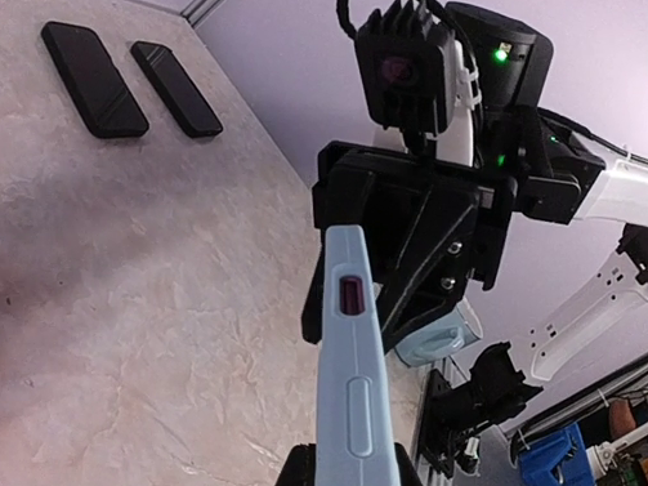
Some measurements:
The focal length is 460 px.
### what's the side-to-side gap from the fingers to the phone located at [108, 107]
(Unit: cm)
21.6 cm left.

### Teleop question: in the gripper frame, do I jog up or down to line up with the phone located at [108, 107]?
Up.

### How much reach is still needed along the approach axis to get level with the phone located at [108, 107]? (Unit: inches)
13.0 in.

